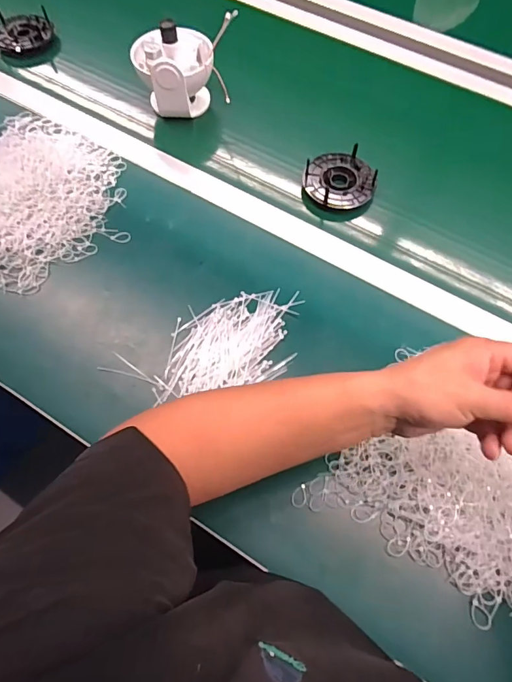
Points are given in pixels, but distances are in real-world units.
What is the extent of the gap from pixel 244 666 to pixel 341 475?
9.57 inches

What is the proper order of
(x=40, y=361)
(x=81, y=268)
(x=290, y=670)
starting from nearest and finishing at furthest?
(x=290, y=670)
(x=40, y=361)
(x=81, y=268)

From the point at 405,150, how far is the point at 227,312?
0.507 meters

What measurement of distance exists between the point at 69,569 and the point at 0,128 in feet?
2.259

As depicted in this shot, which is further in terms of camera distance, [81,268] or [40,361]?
[81,268]

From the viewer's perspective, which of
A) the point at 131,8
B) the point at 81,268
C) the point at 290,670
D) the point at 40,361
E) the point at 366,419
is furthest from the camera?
the point at 131,8

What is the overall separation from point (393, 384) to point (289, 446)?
9.9 centimetres

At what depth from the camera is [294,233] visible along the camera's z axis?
0.566 metres

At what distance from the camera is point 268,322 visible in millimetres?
514

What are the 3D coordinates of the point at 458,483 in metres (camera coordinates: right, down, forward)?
(0.197, 0.139, 0.411)

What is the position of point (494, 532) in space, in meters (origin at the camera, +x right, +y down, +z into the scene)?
(0.222, 0.179, 0.391)

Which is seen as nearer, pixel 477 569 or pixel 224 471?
pixel 224 471

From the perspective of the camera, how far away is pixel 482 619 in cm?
38.2

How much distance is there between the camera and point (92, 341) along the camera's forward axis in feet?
1.692

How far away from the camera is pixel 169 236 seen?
573mm

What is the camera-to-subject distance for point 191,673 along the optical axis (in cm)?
18.9

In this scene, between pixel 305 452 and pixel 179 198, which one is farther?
pixel 179 198

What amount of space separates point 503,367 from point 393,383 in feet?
0.293

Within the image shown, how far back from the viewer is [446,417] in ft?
1.007

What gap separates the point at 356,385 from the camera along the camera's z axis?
1.087ft

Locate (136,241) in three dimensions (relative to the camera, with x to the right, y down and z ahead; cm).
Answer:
(-15.5, -13.1, 57.5)

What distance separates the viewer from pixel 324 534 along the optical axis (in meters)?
0.419
